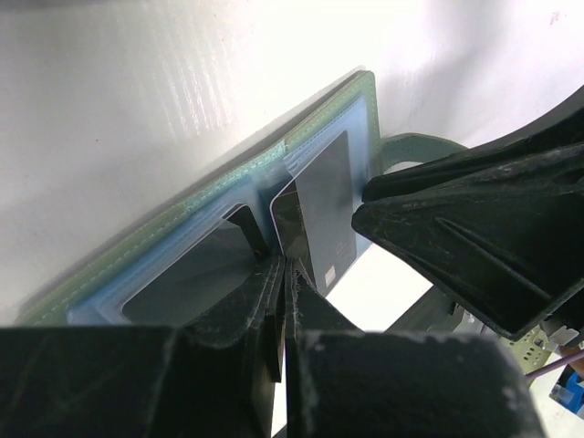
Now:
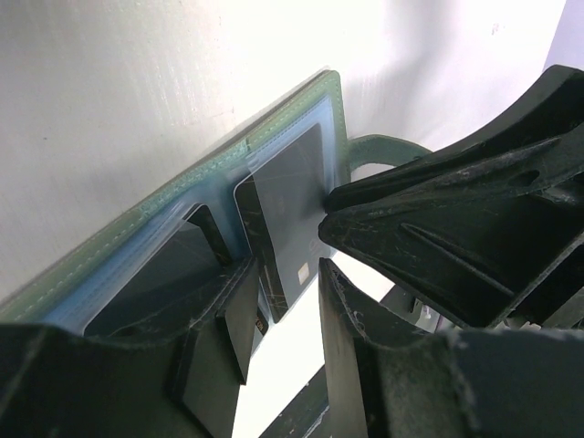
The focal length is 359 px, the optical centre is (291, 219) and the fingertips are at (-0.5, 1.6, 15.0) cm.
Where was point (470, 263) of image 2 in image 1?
[505, 262]
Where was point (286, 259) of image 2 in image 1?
[315, 259]
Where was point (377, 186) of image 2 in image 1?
[413, 178]
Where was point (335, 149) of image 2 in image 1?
[368, 148]
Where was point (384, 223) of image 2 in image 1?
[418, 215]
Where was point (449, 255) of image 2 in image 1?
[484, 253]
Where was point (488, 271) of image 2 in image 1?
[525, 272]
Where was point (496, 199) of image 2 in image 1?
[537, 196]
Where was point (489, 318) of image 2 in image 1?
[523, 321]
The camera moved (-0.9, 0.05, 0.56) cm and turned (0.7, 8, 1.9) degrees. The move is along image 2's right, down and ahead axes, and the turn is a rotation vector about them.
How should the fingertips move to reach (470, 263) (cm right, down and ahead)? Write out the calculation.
Match in image 1: (505, 262)
Lens distortion: small
Corrected for the turn = (505, 262) rotated by (-0.7, -8, -1.9) degrees = (443, 258)
Parallax in x = 443 - 470 = -27 px
Pixels from centre = 443 - 291 = 152 px
Depth = (focal length * move right - pixels from centre * move ahead) / parallax = (359 * (-0.9) - 152 * 0.56) / (-27) = (-323.1 - 85.12) / (-27) = -408.22 / (-27) = 15.1 cm
Right of the camera = (x - centre x) * depth / focal length = (470 - 291) * 15.1 / 359 = 7.5 cm
Down from the camera = (y - centre y) * depth / focal length = (263 - 219) * 15.1 / 359 = 1.9 cm
From the fingertips = (right, down, depth) - fingertips = (7.5, 1.9, 15.1) - (-0.5, 1.6, 15.0) = (8.0, 0.3, 0.1) cm
Between the fingers? no
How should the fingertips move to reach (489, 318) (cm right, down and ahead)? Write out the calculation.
Match in image 1: (523, 321)
Lens distortion: small
Corrected for the turn = (523, 321) rotated by (-0.7, -8, -1.9) degrees = (461, 312)
Parallax in x = 461 - 489 = -28 px
Pixels from centre = 461 - 291 = 170 px
Depth = (focal length * move right - pixels from centre * move ahead) / parallax = (359 * (-0.9) - 170 * 0.56) / (-28) = (-323.1 - 95.2) / (-28) = -418.3 / (-28) = 14.9 cm
Right of the camera ~ 8.4 cm
Down from the camera ~ 4.2 cm
From the fingertips = (right, down, depth) - fingertips = (8.4, 4.2, 14.9) - (-0.5, 1.6, 15.0) = (8.9, 2.6, -0.1) cm
Between the fingers? no
